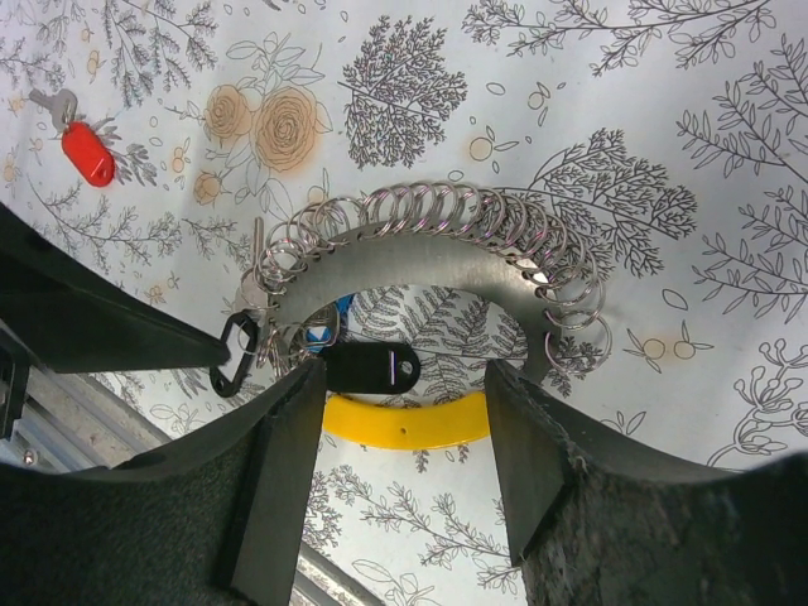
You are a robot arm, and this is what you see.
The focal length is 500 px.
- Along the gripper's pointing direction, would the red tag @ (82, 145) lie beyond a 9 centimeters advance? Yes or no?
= Yes
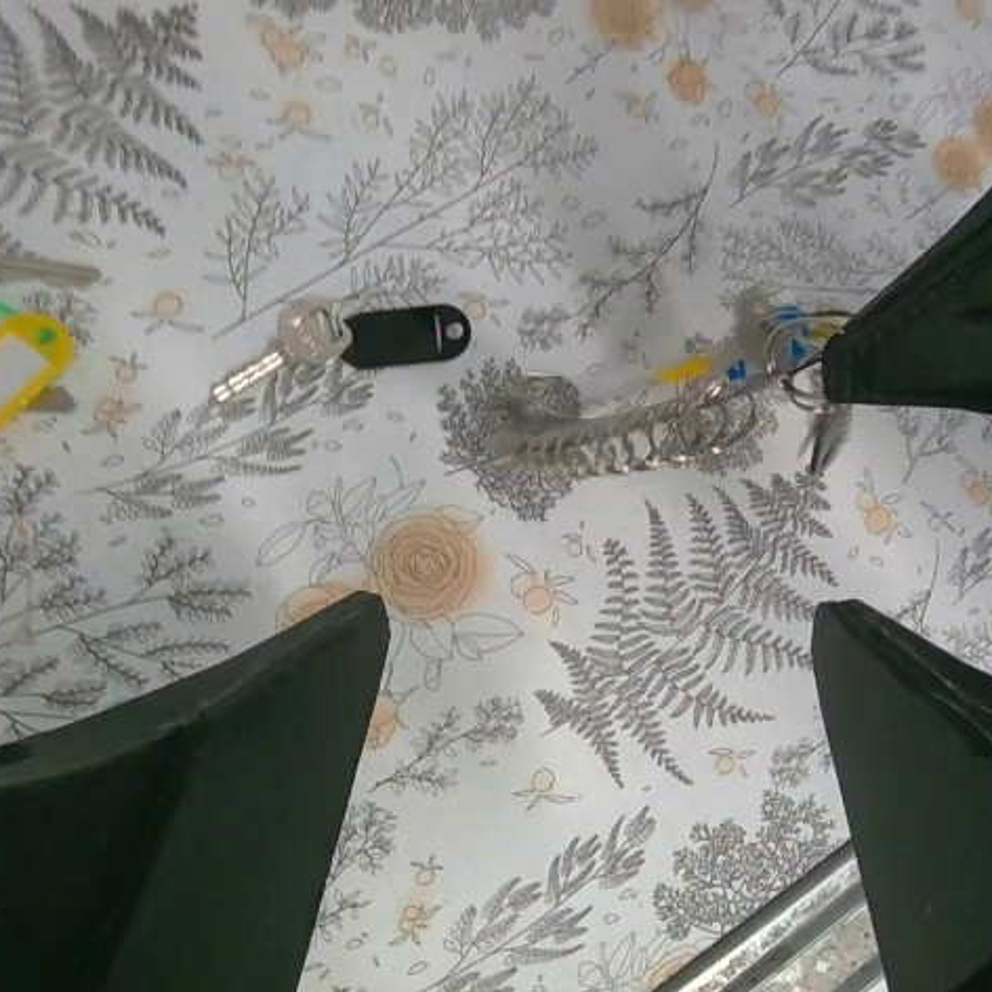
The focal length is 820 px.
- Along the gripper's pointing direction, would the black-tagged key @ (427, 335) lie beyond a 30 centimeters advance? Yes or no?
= No
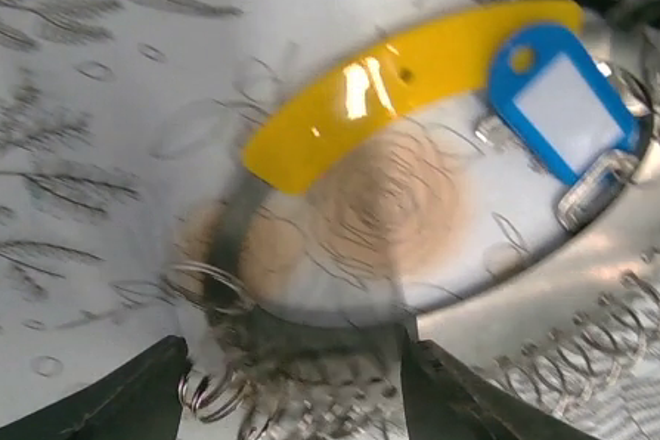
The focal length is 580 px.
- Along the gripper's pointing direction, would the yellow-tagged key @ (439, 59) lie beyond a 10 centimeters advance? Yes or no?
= No
